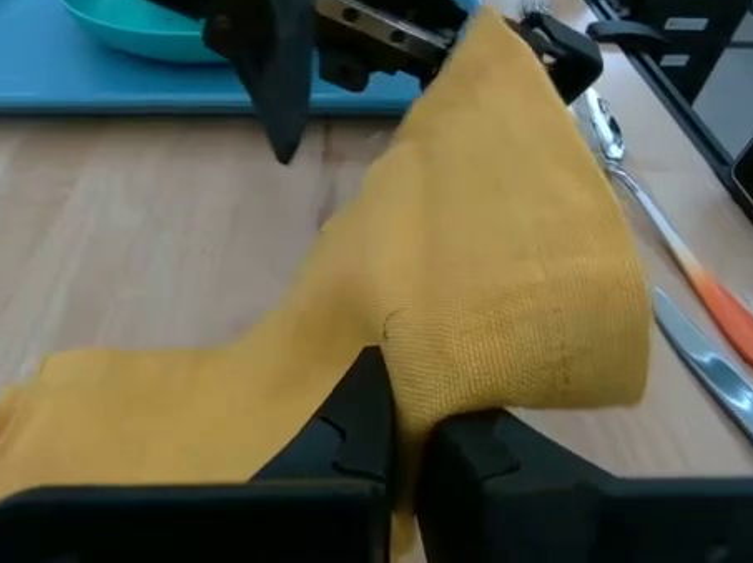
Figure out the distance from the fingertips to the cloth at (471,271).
2.8cm
